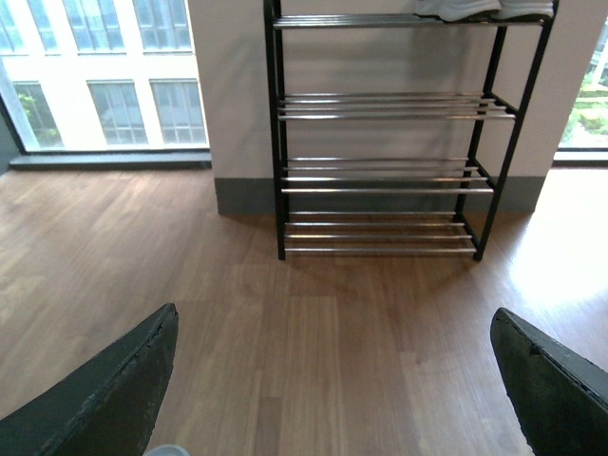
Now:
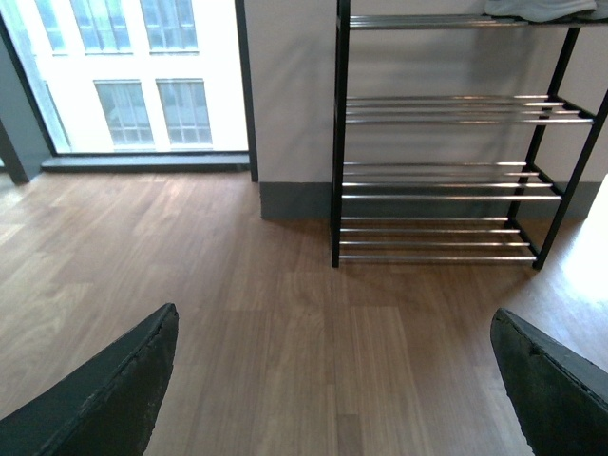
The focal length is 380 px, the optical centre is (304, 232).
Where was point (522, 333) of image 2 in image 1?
on the gripper
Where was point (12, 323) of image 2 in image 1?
out of view
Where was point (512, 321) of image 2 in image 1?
on the gripper
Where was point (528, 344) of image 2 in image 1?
on the gripper
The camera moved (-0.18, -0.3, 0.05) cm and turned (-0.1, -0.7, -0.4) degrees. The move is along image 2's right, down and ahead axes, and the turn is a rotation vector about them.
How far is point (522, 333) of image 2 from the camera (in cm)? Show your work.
Same point in image 1: it moves with the camera, so can't triangulate
Estimated depth ≈ 8.6 cm
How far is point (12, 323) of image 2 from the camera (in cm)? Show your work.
Same point in image 1: out of view, so can't triangulate
Estimated depth ≈ 78.9 cm
